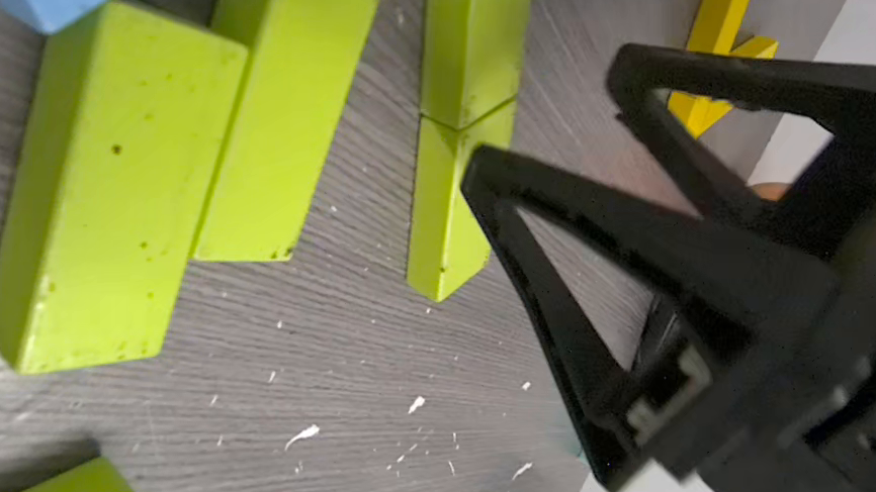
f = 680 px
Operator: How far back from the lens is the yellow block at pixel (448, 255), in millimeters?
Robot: 215 mm or so.
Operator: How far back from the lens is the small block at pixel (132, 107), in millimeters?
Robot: 108 mm or so.
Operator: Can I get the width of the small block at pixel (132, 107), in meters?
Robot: Approximately 0.031 m.
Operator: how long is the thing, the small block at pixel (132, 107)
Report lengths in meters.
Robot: Approximately 0.060 m.
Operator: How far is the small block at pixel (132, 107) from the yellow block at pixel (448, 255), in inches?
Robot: My estimate is 5.0 in.
